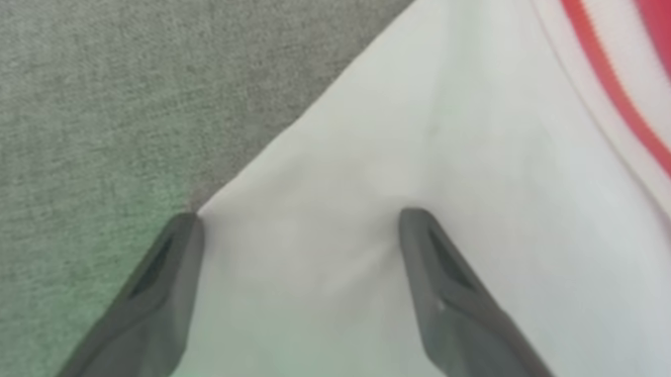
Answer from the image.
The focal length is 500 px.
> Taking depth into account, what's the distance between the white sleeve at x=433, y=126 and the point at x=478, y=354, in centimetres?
Approximately 5.6 cm
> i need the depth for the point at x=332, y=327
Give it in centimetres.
Approximately 10.6 cm
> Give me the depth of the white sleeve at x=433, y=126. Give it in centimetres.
Approximately 11.6 cm
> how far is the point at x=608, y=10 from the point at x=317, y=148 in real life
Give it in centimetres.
Approximately 7.3 cm
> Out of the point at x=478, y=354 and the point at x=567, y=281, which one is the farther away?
The point at x=567, y=281
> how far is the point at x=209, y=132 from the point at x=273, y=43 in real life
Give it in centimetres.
Approximately 2.7 cm
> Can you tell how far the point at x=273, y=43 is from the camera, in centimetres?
Approximately 12.2 cm
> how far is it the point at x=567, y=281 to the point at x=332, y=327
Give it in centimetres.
Approximately 5.4 cm
